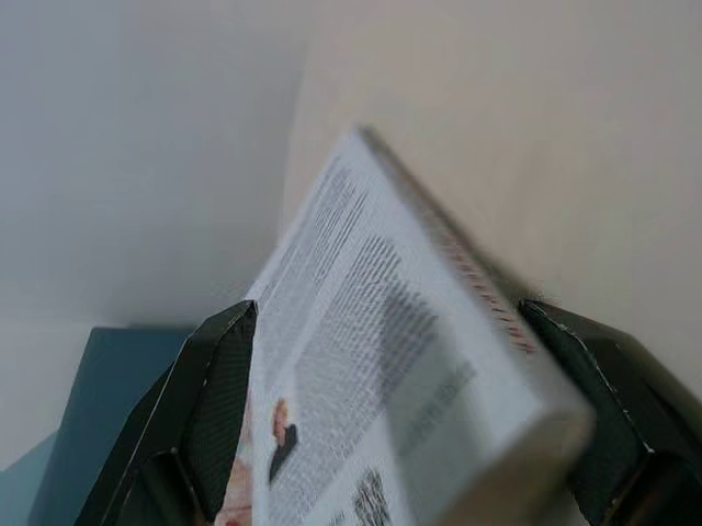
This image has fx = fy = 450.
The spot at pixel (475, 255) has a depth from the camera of 12.6 centimeters.
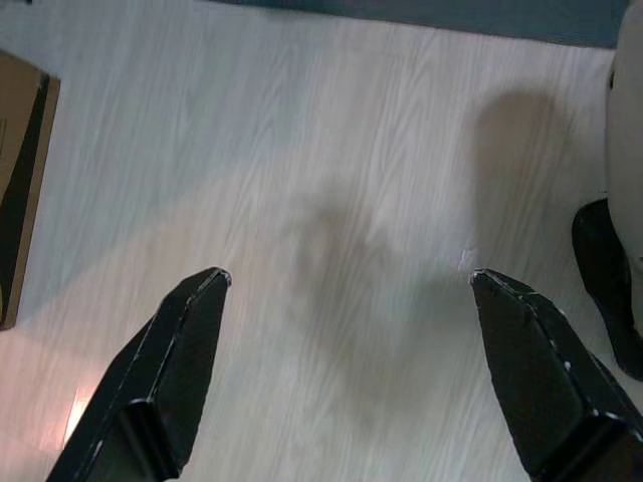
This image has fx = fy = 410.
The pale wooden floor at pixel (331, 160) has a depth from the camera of 49.2 centimeters.
